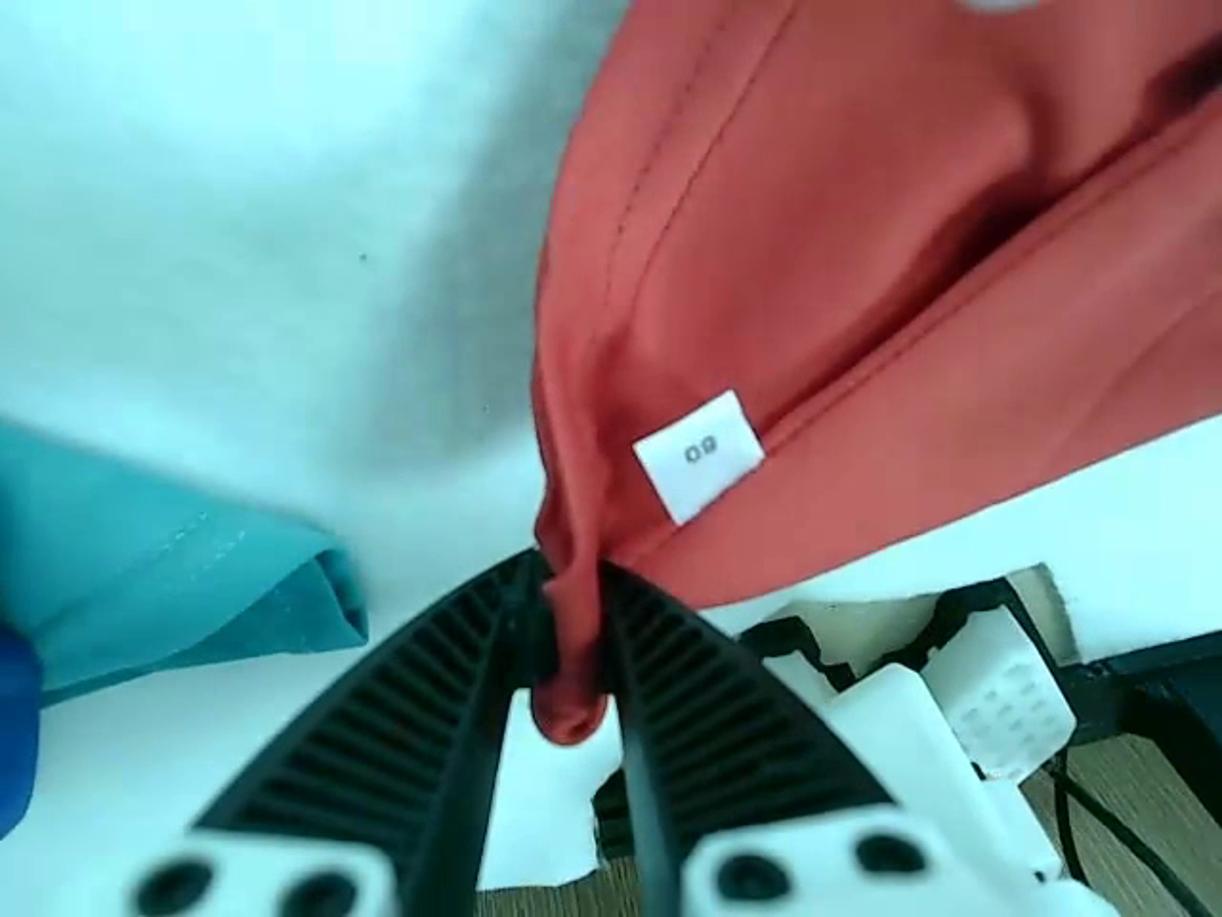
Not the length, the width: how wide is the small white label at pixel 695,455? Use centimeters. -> About 2.0 centimeters, judging by the image.
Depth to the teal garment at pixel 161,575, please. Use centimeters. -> It's 14.3 centimeters away.
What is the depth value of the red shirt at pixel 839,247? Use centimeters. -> Depth: 14.0 centimeters.
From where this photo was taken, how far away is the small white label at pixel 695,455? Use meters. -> Somewhere near 0.152 meters.
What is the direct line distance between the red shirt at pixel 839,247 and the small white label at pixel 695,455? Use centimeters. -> Around 4.2 centimeters, point to point.
